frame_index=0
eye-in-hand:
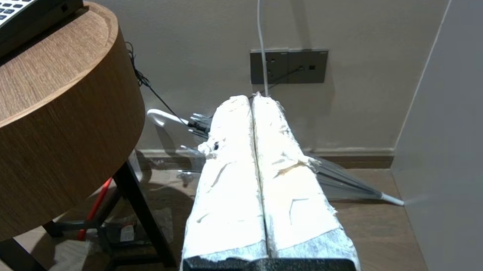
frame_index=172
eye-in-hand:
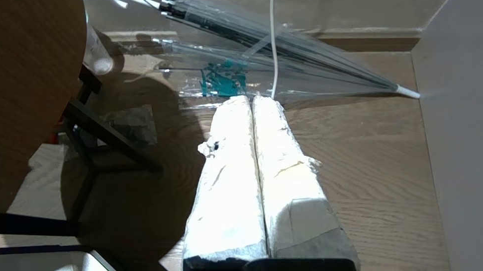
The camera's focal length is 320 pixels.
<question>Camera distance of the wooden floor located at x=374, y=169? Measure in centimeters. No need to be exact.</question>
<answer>72</answer>
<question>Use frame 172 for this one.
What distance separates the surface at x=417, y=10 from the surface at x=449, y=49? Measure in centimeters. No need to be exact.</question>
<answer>11</answer>
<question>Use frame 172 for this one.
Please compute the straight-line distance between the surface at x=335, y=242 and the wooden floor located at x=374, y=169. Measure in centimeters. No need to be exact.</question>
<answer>71</answer>
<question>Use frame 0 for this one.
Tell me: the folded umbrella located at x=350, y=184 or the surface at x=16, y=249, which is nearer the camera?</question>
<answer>surface at x=16, y=249</answer>
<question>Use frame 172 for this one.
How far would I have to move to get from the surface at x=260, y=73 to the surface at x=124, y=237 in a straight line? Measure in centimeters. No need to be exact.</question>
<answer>46</answer>
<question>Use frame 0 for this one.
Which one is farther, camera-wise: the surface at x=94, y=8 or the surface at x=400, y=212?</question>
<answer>surface at x=400, y=212</answer>
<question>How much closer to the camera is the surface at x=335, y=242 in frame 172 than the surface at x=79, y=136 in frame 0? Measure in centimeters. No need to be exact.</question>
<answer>30</answer>
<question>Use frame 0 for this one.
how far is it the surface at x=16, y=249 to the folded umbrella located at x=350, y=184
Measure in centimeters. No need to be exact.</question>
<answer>75</answer>
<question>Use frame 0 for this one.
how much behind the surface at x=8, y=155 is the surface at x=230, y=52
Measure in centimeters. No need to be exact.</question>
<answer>41</answer>
